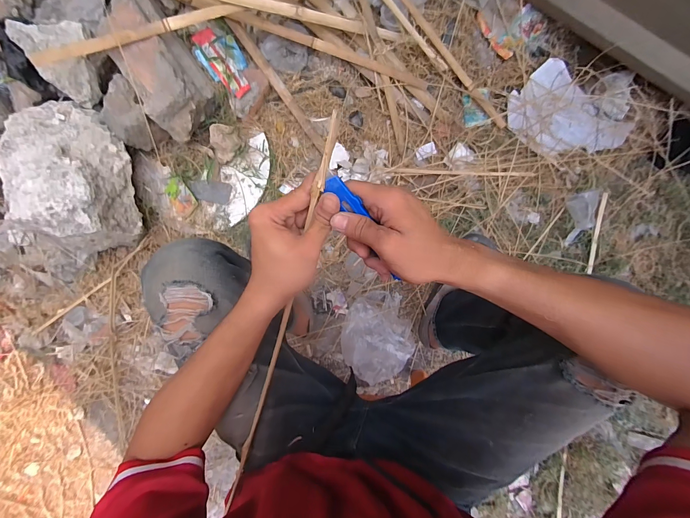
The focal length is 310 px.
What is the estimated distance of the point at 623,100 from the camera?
2.484 feet

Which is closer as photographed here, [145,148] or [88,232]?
[88,232]

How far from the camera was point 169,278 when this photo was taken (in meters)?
0.343

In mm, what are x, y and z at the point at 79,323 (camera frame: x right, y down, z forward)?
(-736, 178, 846)

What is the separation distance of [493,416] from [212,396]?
0.339m

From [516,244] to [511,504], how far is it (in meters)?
0.670

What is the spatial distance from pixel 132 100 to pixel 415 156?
27.68 inches

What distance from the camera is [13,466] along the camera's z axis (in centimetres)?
84.2

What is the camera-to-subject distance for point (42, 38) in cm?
69.7

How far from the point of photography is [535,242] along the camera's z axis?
754 millimetres

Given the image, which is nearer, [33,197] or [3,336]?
[33,197]

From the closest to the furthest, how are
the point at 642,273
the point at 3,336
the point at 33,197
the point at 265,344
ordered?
the point at 265,344 → the point at 33,197 → the point at 642,273 → the point at 3,336

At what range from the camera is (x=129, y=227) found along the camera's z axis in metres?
0.749

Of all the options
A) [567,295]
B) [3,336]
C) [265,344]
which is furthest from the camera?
[3,336]

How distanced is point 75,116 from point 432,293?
38.30 inches

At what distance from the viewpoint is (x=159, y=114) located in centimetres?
69.7

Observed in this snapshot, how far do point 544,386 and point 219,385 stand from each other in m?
0.355

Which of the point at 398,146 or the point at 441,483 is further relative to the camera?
the point at 398,146

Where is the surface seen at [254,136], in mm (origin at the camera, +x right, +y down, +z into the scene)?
(-246, -332, 828)

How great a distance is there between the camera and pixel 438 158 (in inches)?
31.57

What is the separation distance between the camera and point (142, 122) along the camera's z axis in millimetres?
722

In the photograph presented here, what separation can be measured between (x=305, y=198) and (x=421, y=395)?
358 millimetres

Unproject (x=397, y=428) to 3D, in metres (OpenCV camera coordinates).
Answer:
(0.082, 0.267, 0.480)
